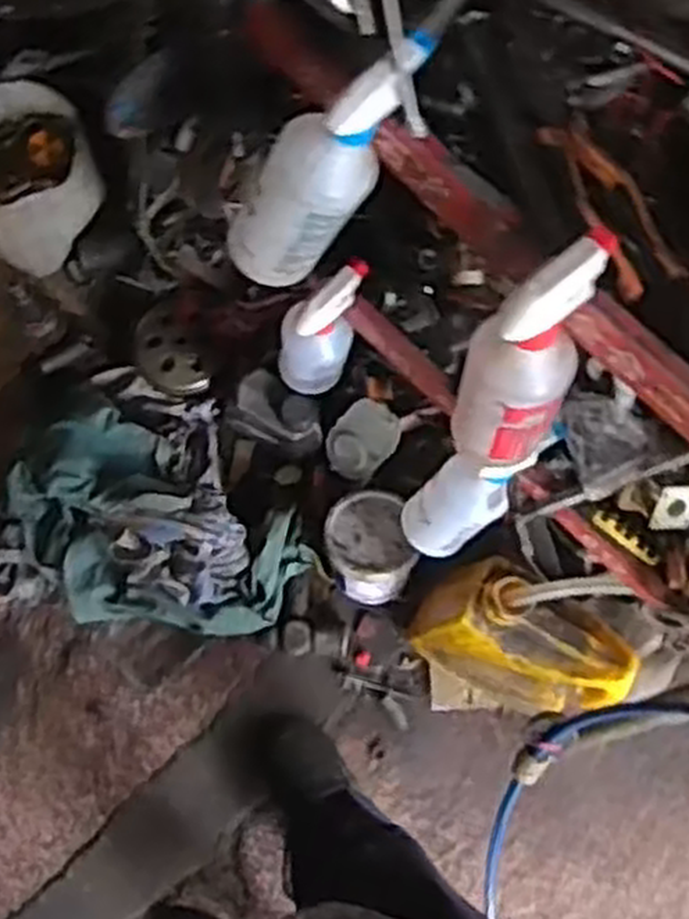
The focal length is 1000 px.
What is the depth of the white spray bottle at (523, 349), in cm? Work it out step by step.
Edges: (593, 230), (517, 470)
Physical size: about 17.8 cm
Size in pixels = sqrt((593 - 517)^2 + (470 - 230)^2) = 252 px
Depth = focal length * physical size / size in pixels = 1000 * 17.8 / 252 = 70.6 cm
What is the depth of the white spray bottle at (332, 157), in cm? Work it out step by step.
Edges: (426, 30), (242, 274)
Physical size: about 21.3 cm
Size in pixels = sqrt((426 - 242)^2 + (274 - 30)^2) = 306 px
Depth = focal length * physical size / size in pixels = 1000 * 21.3 / 306 = 69.6 cm
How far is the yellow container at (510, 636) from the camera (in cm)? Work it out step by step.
Edges: (431, 590), (616, 703)
Physical size: about 25.9 cm
Size in pixels = sqrt((616 - 431)^2 + (703 - 590)^2) = 217 px
Depth = focal length * physical size / size in pixels = 1000 * 25.9 / 217 = 119.4 cm
